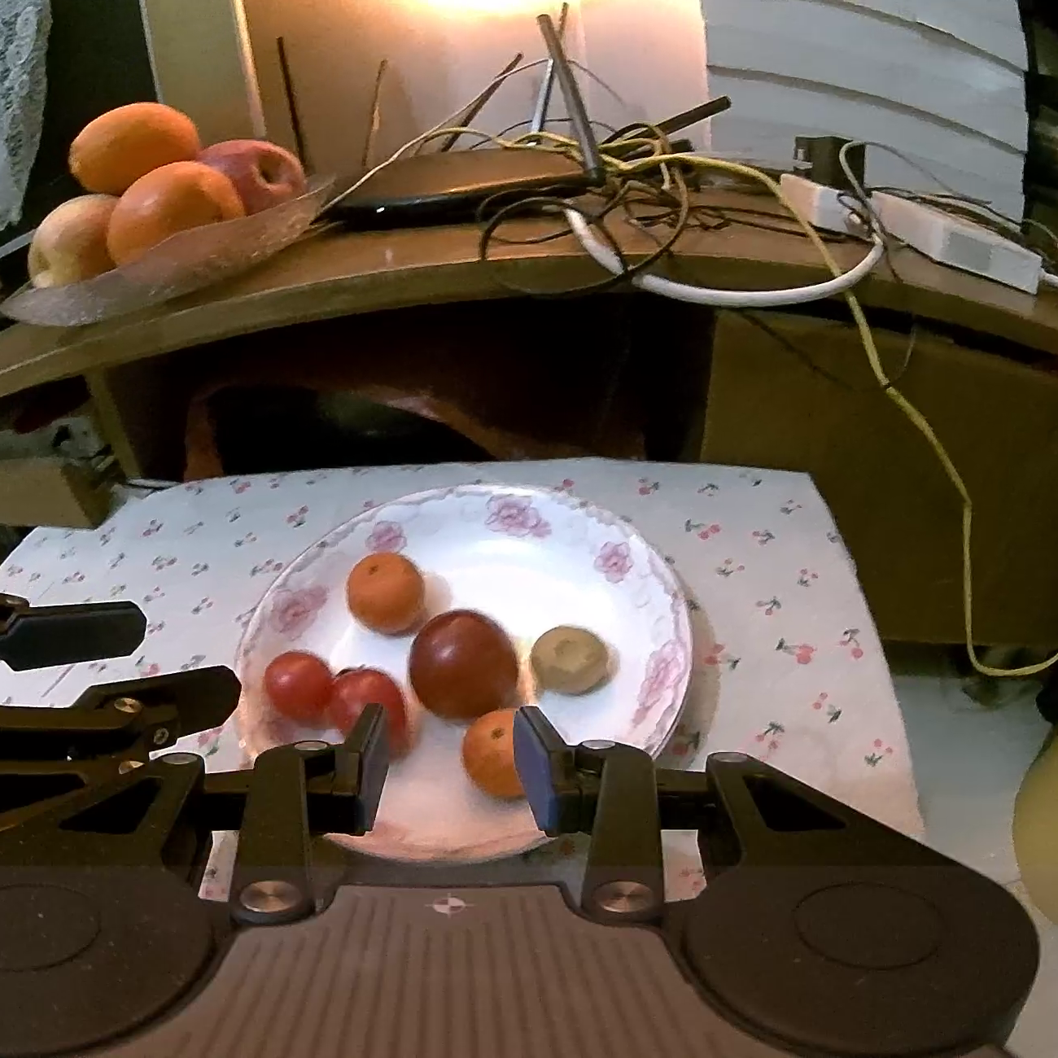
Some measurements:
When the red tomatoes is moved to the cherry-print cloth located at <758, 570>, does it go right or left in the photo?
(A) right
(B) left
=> (A) right
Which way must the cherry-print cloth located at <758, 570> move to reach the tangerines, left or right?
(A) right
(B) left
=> (B) left
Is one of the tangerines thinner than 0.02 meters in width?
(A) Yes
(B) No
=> (B) No
